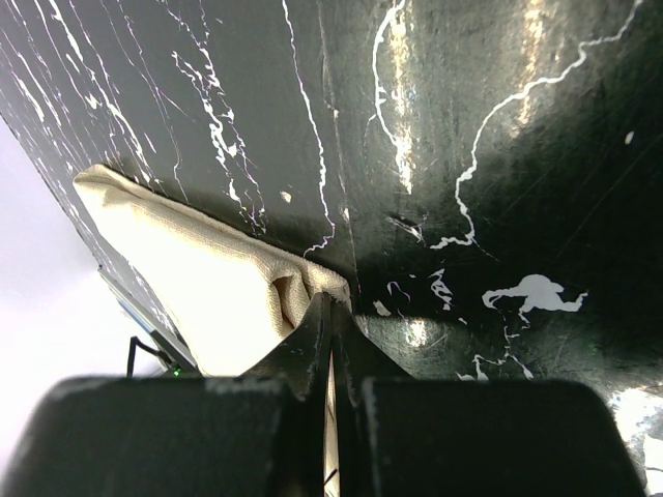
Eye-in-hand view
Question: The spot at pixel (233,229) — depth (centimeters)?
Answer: 18.1 cm.

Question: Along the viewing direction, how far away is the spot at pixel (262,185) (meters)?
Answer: 0.143 m.

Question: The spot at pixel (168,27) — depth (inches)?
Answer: 5.1 in.

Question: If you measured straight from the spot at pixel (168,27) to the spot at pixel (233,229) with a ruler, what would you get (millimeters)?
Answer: 81 mm.

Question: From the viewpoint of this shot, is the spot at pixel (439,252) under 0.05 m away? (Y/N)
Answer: N.

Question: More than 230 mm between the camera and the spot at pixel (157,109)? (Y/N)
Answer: N.

